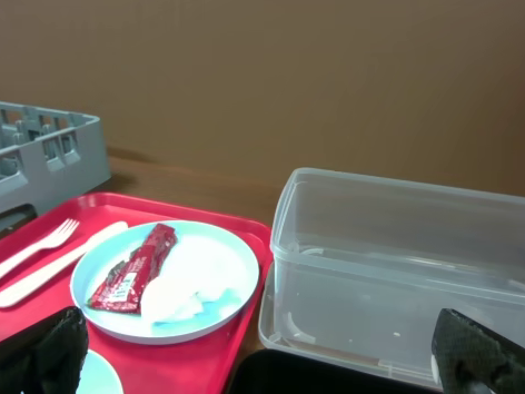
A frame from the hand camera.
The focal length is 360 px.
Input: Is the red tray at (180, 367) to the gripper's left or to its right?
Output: Hmm, left.
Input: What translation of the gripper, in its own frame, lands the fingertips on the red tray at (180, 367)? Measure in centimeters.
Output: The gripper should go 6.4 cm left, 17.5 cm down and 13.0 cm forward.
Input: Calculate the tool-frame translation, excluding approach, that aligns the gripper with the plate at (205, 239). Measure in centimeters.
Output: The alignment correction needed for the plate at (205, 239) in the end effector's frame is 6.8 cm left and 16.2 cm down.
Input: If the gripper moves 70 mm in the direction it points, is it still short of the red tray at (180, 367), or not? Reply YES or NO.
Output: YES
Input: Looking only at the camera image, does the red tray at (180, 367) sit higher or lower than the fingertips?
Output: In the camera image, the red tray at (180, 367) appears lower than the fingertips.
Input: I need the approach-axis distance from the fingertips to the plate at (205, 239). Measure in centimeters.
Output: Around 30.0 cm to go.
